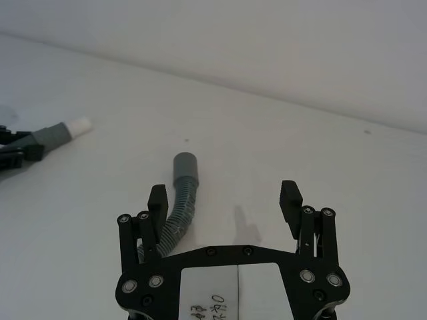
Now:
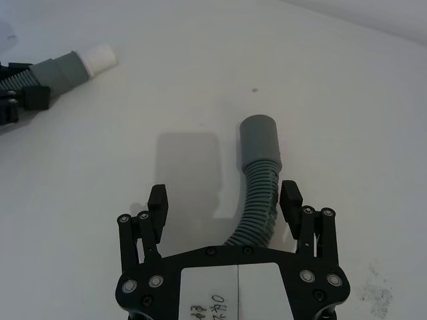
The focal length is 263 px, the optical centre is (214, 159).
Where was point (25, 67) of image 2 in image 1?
[27, 133]
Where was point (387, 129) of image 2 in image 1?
[271, 159]
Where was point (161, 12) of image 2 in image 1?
[122, 96]
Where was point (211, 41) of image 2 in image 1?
[156, 113]
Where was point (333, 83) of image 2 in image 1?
[237, 134]
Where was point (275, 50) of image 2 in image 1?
[199, 116]
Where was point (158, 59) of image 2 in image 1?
[120, 125]
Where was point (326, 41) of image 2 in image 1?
[234, 109]
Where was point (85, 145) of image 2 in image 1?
[68, 181]
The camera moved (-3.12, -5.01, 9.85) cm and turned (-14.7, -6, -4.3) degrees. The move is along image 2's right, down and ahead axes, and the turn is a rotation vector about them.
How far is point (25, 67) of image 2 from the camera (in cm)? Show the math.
Same point in image 1: (27, 133)
Lens distortion: small
Corrected for the turn = (27, 133) rotated by (14.7, 6, 4.3) degrees = (60, 52)
Disparity in x = 60 - 25 = 35 px
Pixels from centre = 60 - 214 = -154 px
Depth = (focal length * move right - pixels from centre * move ahead) / disparity = (263 * (-3.12) - (-154) * 9.85) / 35 = (-820.56 - (-1516.9)) / 35 = 696.34 / 35 = 19.9 cm
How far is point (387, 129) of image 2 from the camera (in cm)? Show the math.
Same point in image 1: (271, 159)
Lens distortion: small
Corrected for the turn = (271, 159) rotated by (14.7, 6, 4.3) degrees = (306, 95)
Disparity in x = 306 - 387 = -81 px
Pixels from centre = 306 - 214 = 92 px
Depth = (focal length * move right - pixels from centre * move ahead) / disparity = (263 * (-3.12) - 92 * 9.85) / (-81) = (-820.56 - 906.2) / (-81) = -1726.76 / (-81) = 21.3 cm
